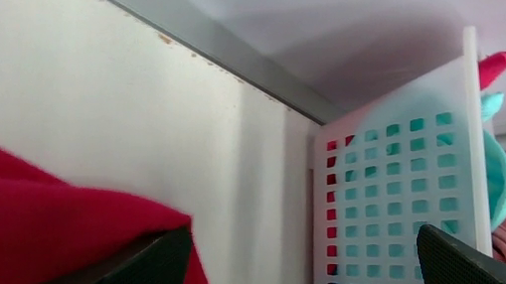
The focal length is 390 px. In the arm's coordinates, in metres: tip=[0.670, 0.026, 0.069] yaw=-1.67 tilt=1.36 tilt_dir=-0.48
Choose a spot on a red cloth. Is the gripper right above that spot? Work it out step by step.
Red cloth: pixel (53, 227)
Where the gripper would land: (213, 236)
Error right in the picture ≈ -0.074 m
Error up in the picture ≈ -0.007 m (as if seen from straight overhead; perspective puts the point's pixel above the landing spot)
Picture right, in the arm's axes = (cos(yaw), sin(yaw)) = (cos(-1.67), sin(-1.67)) = (-0.099, -0.995)
Picture up, in the arm's axes = (-sin(yaw), cos(yaw)) = (0.995, -0.099)
Move = error right · picture right + error up · picture up = -0.074 · (-0.099, -0.995) + (-0.007) · (0.995, -0.099) = (0.000, 0.074) m
Target = tip + move = (0.670, 0.026) + (0.000, 0.074) = (0.670, 0.100) m
Length of the move = √(0.000² + 0.074²) = 0.074 m
Lined up (within 0.02 m)? 0.074 ≥ 0.02, so no
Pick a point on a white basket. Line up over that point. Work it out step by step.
White basket: pixel (400, 165)
Where the gripper would land: (213, 236)
Error right in the picture ≈ 0.058 m
Error up in the picture ≈ 0.039 m
Picture right, in the arm's axes = (cos(yaw), sin(yaw)) = (cos(-1.67), sin(-1.67)) = (-0.099, -0.995)
Picture up, in the arm's axes = (-sin(yaw), cos(yaw)) = (0.995, -0.099)
Move = error right · picture right + error up · picture up = 0.058 · (-0.099, -0.995) + 0.039 · (0.995, -0.099) = (0.033, -0.062) m
Target = tip + move = (0.670, 0.026) + (0.033, -0.062) = (0.703, -0.036) m
Length of the move = √(0.033² + (-0.062)²) = 0.070 m
Lined up already (within 0.02 m)? 0.070 ≥ 0.02, so no
